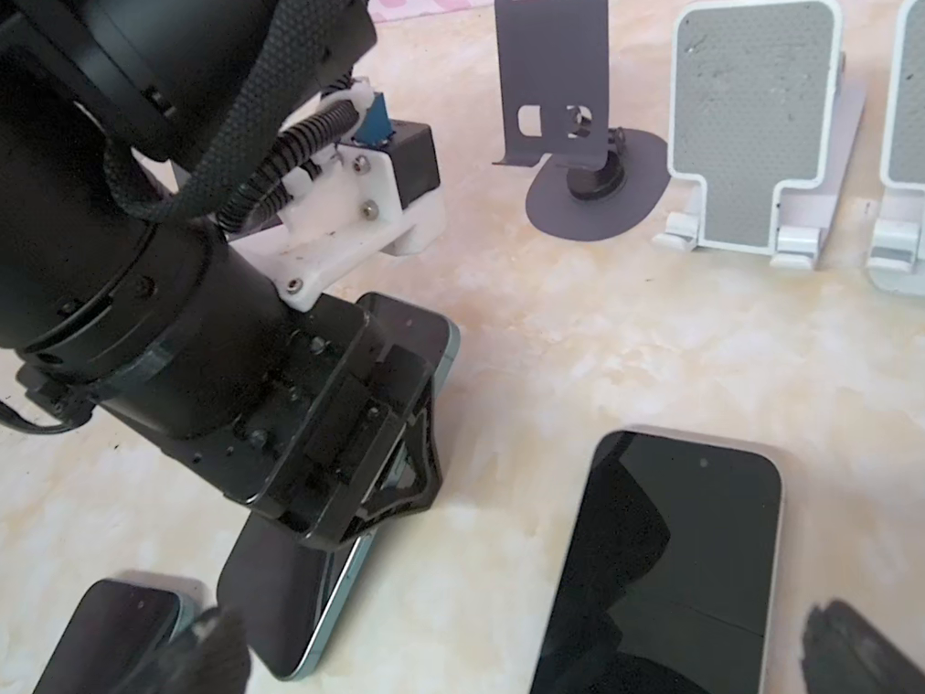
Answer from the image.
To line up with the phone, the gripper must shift left.
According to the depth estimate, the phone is 256 mm from the camera.
